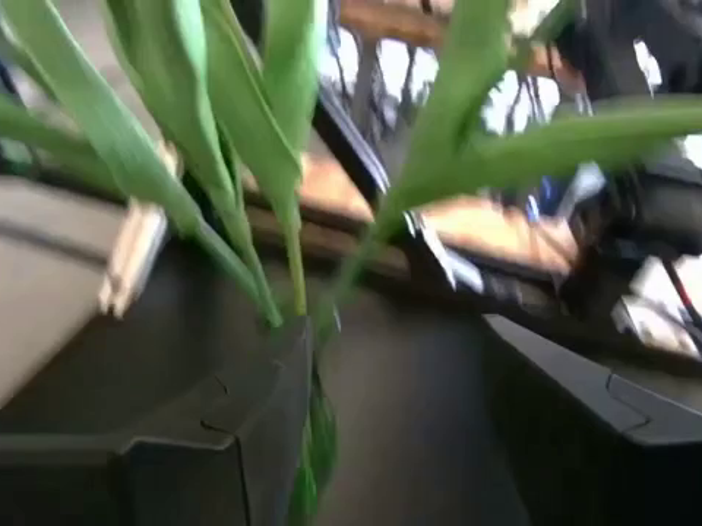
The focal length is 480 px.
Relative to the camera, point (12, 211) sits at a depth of 17.2 inches.
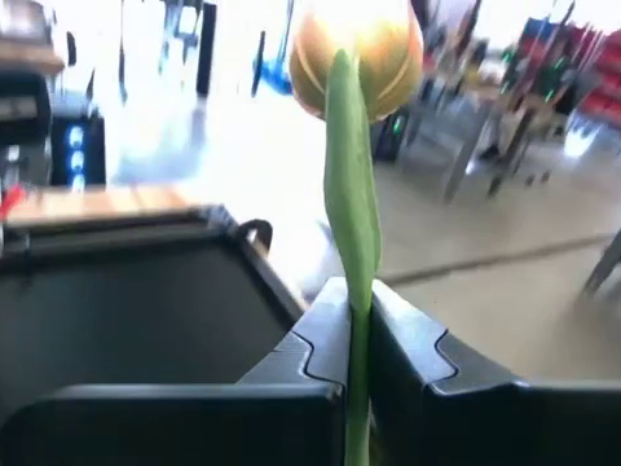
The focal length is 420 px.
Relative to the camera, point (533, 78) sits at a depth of 118.0 inches.
